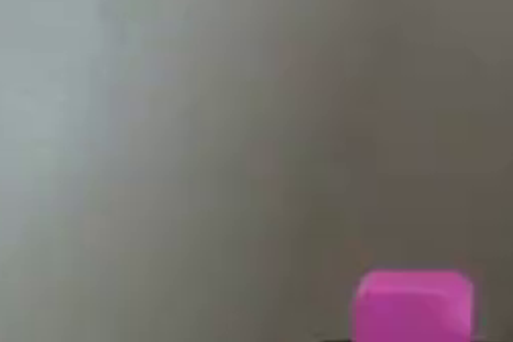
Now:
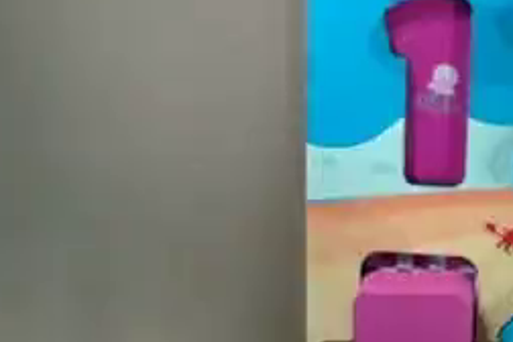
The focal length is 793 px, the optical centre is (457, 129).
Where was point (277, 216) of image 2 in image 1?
out of view
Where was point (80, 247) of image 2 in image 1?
hidden
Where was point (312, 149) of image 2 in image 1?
out of view
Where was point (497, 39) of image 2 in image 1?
out of view
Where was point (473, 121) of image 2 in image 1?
out of view
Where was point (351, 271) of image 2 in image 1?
out of view
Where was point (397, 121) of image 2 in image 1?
out of view
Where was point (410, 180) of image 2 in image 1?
out of view
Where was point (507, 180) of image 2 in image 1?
out of view
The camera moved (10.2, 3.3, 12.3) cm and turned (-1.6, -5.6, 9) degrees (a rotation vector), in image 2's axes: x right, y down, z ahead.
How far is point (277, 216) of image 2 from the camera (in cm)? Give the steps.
In image 1: out of view, so can't triangulate
Estimated depth ~ 17.0 cm
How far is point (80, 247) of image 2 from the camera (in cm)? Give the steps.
In image 1: hidden, so can't triangulate
Estimated depth ~ 17.4 cm
